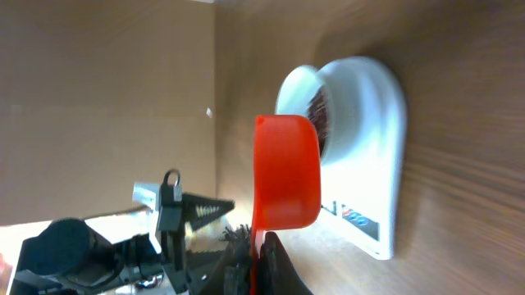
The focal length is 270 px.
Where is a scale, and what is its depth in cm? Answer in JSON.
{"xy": [362, 156], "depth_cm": 27.9}
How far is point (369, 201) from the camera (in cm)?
29.3
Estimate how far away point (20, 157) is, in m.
0.875
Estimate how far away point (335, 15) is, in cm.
36.3
